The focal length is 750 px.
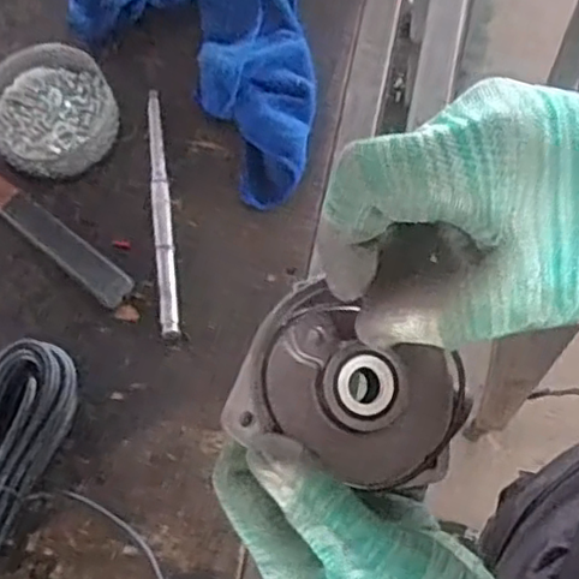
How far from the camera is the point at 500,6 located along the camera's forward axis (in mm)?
1909

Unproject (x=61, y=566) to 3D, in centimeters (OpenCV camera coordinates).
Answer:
(-18.7, 22.8, 59.8)

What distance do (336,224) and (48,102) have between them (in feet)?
2.054

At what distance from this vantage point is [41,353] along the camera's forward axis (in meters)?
0.636

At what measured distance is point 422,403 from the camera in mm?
312

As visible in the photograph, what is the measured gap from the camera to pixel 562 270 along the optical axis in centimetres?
24.4

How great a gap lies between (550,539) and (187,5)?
0.658m

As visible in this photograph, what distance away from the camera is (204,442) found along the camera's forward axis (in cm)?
63.3

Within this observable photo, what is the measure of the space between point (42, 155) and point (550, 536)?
593 mm

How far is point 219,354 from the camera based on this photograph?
2.198ft

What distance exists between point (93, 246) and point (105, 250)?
0.013m

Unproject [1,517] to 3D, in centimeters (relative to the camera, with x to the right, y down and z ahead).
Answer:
(-22.9, 18.3, 59.1)

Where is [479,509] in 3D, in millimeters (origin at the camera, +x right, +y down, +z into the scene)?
(362, 419, 1365)

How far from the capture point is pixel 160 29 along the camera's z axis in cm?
83.9

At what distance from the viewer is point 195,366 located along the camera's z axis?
66.7 cm

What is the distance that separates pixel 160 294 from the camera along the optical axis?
0.690 metres

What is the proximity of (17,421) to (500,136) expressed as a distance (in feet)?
1.624
